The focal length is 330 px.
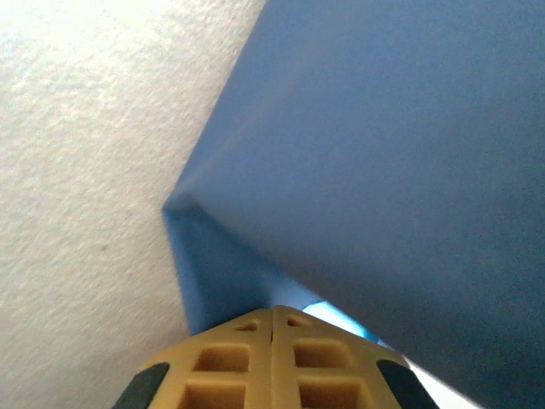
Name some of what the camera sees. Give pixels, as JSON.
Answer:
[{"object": "paper", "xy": [383, 153]}]

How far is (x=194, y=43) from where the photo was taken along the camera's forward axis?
0.067m

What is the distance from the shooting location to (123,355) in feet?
0.232

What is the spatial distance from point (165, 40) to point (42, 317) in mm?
57

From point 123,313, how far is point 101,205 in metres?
0.023

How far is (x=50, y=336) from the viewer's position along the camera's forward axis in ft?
0.202

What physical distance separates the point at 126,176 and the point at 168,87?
0.019 m

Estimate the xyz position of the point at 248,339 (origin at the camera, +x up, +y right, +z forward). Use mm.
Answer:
(-30, -5, 73)

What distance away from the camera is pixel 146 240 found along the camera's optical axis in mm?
69

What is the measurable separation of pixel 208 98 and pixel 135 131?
0.67 inches

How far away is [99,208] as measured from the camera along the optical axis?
62 millimetres

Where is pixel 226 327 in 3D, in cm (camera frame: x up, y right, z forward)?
(-3.0, -1.0, 7.9)

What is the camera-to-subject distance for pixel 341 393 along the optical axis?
0.195 ft

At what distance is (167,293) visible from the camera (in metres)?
0.074

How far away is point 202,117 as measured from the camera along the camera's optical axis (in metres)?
0.071
